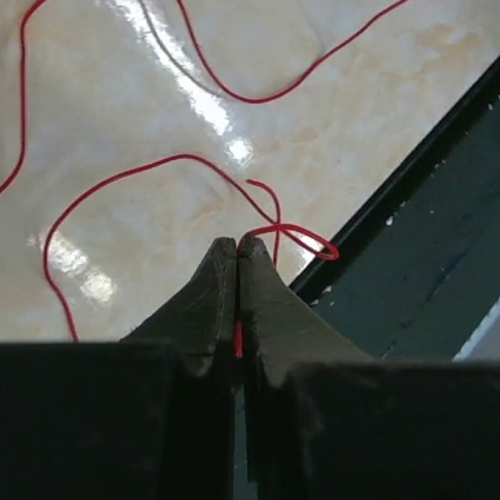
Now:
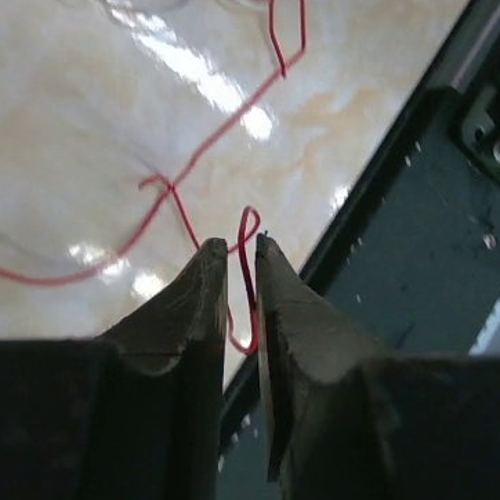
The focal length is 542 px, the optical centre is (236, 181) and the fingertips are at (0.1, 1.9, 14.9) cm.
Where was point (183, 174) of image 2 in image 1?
[335, 50]
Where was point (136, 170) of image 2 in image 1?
[305, 31]
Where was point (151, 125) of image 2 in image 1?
out of view
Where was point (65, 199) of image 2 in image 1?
[252, 33]
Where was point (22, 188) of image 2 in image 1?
[225, 11]
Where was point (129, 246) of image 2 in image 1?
[285, 92]
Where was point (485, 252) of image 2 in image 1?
out of view
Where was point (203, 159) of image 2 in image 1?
[351, 43]
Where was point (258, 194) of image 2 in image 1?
[383, 89]
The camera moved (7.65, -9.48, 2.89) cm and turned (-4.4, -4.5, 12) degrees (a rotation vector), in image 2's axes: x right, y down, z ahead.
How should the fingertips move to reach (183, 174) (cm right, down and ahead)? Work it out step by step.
Same point in image 1: (335, 50)
Lens distortion: small
Corrected for the turn = (335, 50) rotated by (4.4, 4.5, -12) degrees = (347, -20)
Parallax in y = -20 - 174 = -194 px
Pixels from centre = -20 - 181 = -201 px
Depth = (focal length × move down - pixels from centre × move ahead) / parallax = (542 × (-9.48) - (-201) × 2.89) / (-194) = (-5138.16 - (-580.89)) / (-194) = -4557.27 / (-194) = 23.5 cm
Right of the camera = (x - centre x) × depth / focal length = (183 - 236) × 23.5 / 542 = -2.3 cm
Down from the camera = (y - centre y) × depth / focal length = (174 - 181) × 23.5 / 542 = -0.3 cm
From the fingertips = (right, down, depth) - fingertips = (-2.3, -0.3, 23.5) - (0.1, 1.9, 14.9) = (-2.4, -2.2, 8.6) cm
Is that point where the fingertips would close? no
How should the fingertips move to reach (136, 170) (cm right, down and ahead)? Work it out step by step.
Same point in image 1: (305, 31)
Lens distortion: small
Corrected for the turn = (305, 31) rotated by (4.4, 4.5, -12) degrees = (312, -33)
Parallax in y = -33 - 170 = -203 px
Pixels from centre = -33 - 181 = -214 px
Depth = (focal length × move down - pixels from centre × move ahead) / parallax = (542 × (-9.48) - (-214) × 2.89) / (-203) = (-5138.16 - (-618.46)) / (-203) = -4519.7 / (-203) = 22.3 cm
Right of the camera = (x - centre x) × depth / focal length = (136 - 236) × 22.3 / 542 = -4.1 cm
Down from the camera = (y - centre y) × depth / focal length = (170 - 181) × 22.3 / 542 = -0.5 cm
From the fingertips = (right, down, depth) - fingertips = (-4.1, -0.5, 22.3) - (0.1, 1.9, 14.9) = (-4.2, -2.4, 7.4) cm
Is that point where the fingertips would close? no
